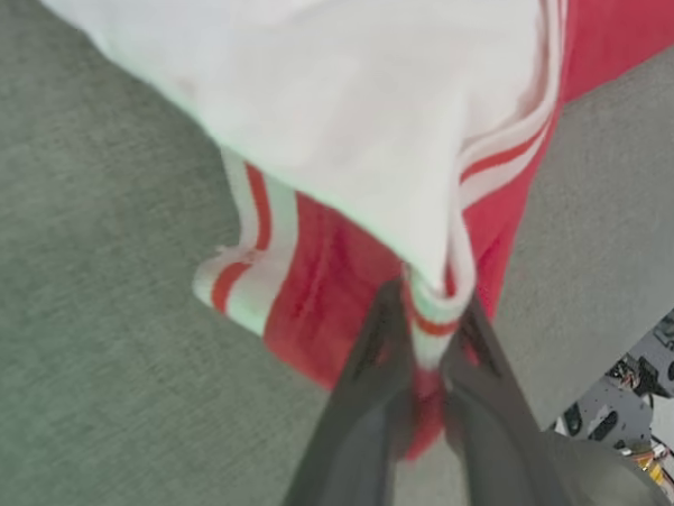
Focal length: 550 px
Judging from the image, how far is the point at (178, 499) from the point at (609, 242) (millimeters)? roughly 174 mm
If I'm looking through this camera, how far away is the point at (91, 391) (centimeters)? roughly 13.9 cm
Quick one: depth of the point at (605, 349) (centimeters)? roughly 22.4 cm
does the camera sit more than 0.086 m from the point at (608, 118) yes
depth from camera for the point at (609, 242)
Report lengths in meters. roughly 0.210 m
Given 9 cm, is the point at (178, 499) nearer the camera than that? no
